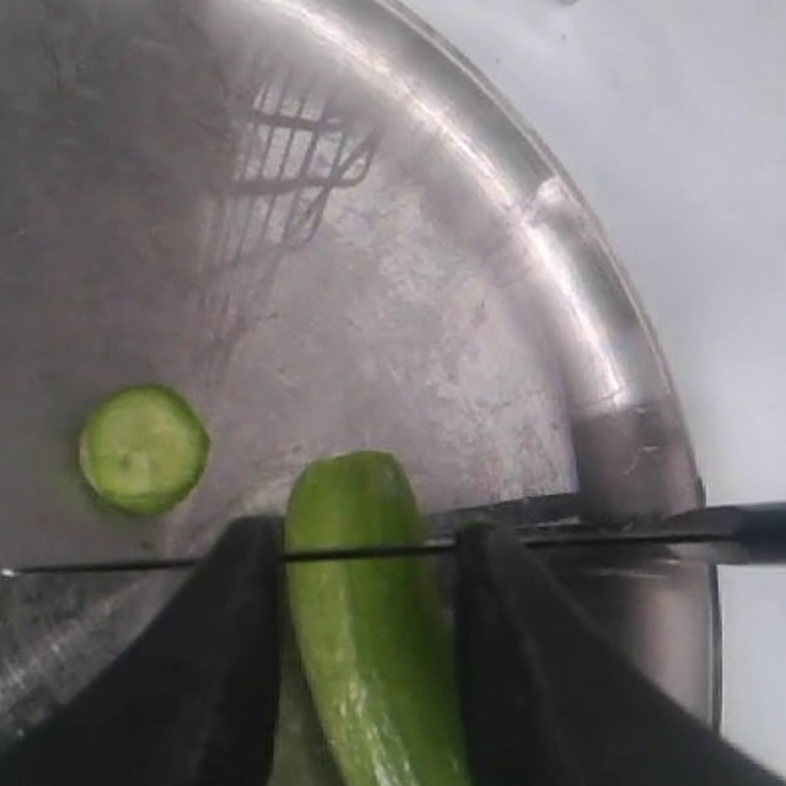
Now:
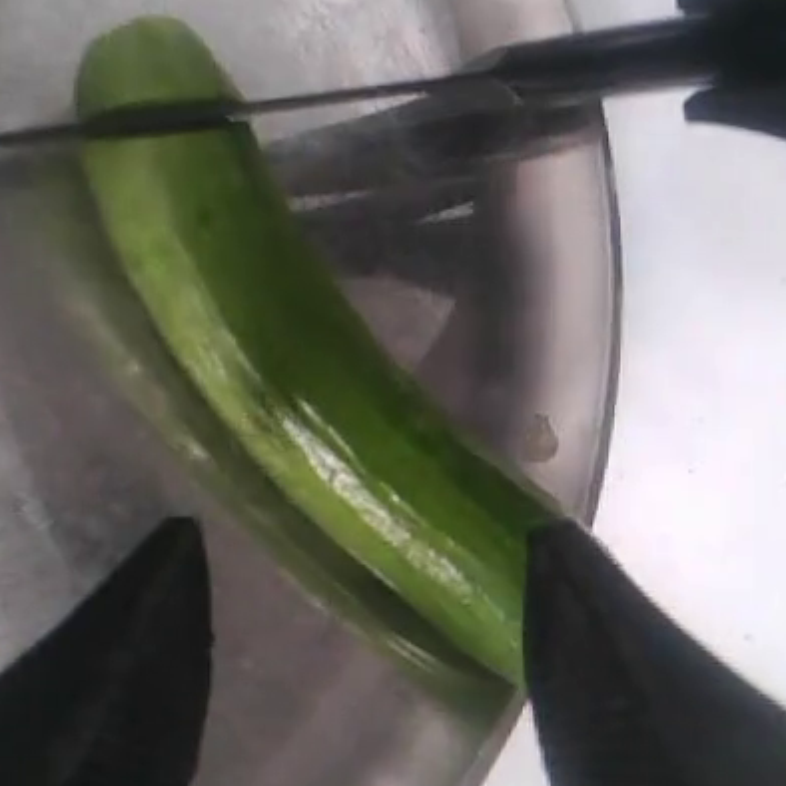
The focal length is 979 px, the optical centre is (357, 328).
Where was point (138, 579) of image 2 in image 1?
on the gripper
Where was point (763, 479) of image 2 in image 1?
out of view
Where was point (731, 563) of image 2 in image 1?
out of view
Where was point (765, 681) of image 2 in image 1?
on the gripper
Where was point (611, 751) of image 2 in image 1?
on the gripper
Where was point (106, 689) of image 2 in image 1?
on the gripper
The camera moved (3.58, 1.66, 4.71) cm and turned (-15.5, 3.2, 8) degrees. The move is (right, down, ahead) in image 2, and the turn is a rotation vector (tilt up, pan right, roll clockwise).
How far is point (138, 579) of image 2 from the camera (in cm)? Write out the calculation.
Match in image 1: it moves with the camera, so can't triangulate
Estimated depth ≈ 10.0 cm
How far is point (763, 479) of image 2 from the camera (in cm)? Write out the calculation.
Match in image 1: out of view, so can't triangulate
Estimated depth ≈ 25.6 cm
